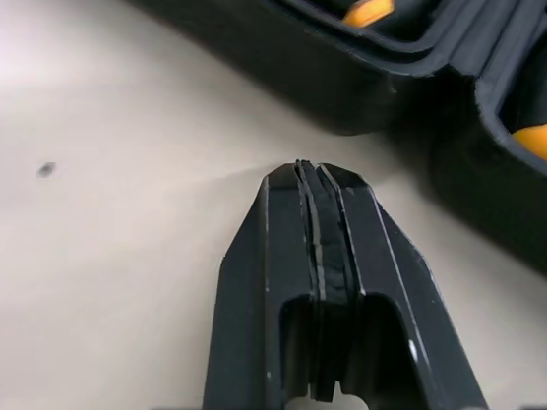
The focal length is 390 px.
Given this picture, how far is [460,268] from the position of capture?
98 mm

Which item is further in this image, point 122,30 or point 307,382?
point 122,30

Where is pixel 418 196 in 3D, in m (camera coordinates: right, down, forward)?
(0.040, -0.003, 0.106)

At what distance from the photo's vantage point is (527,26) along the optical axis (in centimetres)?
10.3

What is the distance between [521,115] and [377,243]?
61 millimetres

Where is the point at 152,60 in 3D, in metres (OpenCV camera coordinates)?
(-0.035, -0.043, 0.113)

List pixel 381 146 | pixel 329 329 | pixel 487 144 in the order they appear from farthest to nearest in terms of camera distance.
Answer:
pixel 381 146 > pixel 487 144 > pixel 329 329

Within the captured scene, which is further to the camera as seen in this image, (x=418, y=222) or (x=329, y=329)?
(x=418, y=222)

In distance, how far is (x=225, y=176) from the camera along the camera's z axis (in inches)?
3.97

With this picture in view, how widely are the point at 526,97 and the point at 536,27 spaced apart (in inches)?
1.14

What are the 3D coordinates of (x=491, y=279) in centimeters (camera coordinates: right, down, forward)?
(5.7, 2.0, 9.9)

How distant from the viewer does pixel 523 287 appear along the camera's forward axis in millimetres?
99

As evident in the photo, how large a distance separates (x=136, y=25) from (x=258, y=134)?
0.05 metres

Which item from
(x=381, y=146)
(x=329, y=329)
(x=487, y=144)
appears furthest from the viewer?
(x=381, y=146)

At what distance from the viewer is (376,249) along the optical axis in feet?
0.20

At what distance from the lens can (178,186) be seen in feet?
0.32

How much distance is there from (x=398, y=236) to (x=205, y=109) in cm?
6.8

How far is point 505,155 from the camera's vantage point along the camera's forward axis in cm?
7.9

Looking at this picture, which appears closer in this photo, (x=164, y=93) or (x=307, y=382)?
(x=307, y=382)

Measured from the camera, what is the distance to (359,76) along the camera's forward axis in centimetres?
8.5

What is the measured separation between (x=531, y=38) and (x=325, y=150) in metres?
0.07

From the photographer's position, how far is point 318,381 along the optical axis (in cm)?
6.3
